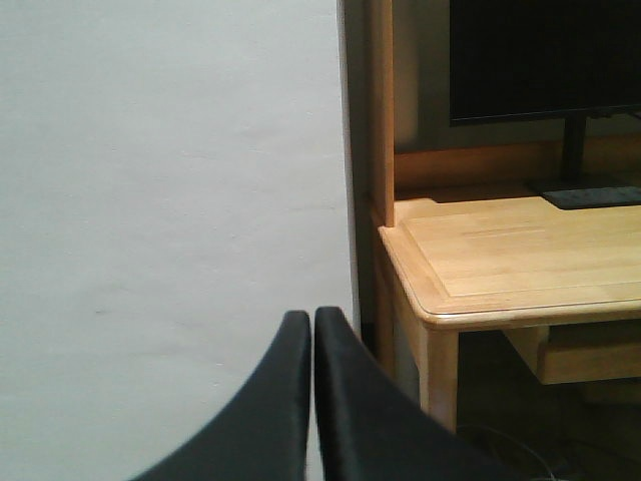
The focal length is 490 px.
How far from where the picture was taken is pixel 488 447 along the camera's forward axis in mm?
1336

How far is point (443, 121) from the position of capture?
1.067 meters

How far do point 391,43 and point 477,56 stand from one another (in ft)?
0.570

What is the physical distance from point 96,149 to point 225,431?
2.660 ft

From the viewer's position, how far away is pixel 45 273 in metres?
0.866

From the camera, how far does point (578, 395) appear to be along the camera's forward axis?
1.451 meters

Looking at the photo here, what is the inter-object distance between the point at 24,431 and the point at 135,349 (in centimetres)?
30.5

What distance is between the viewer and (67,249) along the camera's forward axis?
0.852m

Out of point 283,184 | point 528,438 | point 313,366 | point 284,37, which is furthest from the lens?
point 528,438

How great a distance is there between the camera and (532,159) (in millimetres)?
1046

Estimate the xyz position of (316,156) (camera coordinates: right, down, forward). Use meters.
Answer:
(0.011, -0.101, 0.812)

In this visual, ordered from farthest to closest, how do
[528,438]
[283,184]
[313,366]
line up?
1. [528,438]
2. [283,184]
3. [313,366]

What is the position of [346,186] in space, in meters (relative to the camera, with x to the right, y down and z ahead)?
(0.059, -0.053, 0.825)

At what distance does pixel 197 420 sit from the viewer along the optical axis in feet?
3.219

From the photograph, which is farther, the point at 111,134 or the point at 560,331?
the point at 111,134

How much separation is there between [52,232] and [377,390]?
0.880 metres

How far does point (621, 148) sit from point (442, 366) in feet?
2.403

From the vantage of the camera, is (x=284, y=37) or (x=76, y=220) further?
(x=76, y=220)

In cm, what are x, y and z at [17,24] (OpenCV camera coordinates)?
(-42.8, -28.4, 73.3)

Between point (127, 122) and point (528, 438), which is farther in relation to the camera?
point (528, 438)

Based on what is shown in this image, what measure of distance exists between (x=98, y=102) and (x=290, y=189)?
1.074 feet

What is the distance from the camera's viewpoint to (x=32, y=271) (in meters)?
0.865

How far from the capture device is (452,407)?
627 millimetres
